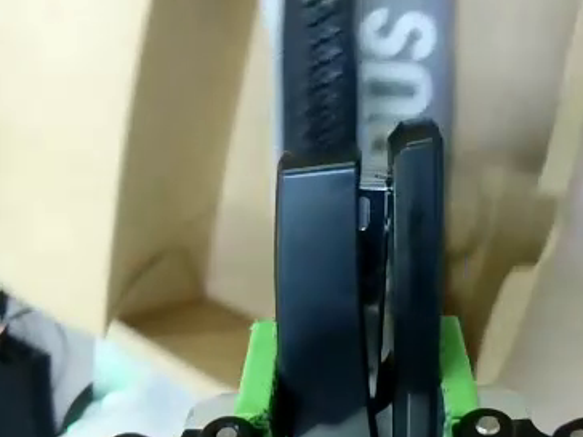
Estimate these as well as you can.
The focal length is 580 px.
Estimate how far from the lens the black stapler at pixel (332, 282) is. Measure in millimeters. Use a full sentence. From the lens, the black stapler at pixel (332, 282) is about 118 millimeters away.
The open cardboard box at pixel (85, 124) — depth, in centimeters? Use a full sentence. Relative to the camera, the open cardboard box at pixel (85, 124) sits at a depth of 27.6 centimeters.
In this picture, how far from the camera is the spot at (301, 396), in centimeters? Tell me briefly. The depth of the spot at (301, 396) is 12.4 centimeters.
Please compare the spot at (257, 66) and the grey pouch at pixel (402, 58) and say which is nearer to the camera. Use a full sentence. Of the two, the spot at (257, 66) and the grey pouch at pixel (402, 58), the one nearest the camera is the grey pouch at pixel (402, 58).
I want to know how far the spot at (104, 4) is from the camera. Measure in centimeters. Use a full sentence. The z-distance from the camera to the spot at (104, 4) is 26.1 centimeters.
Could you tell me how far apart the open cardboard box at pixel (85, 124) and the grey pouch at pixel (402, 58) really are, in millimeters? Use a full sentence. Between the open cardboard box at pixel (85, 124) and the grey pouch at pixel (402, 58), the distance is 156 millimeters.
